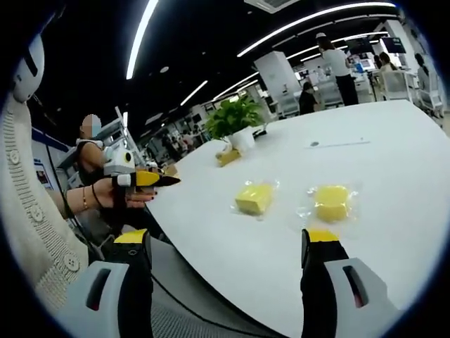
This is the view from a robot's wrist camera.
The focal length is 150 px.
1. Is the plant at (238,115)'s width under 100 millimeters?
Nope.
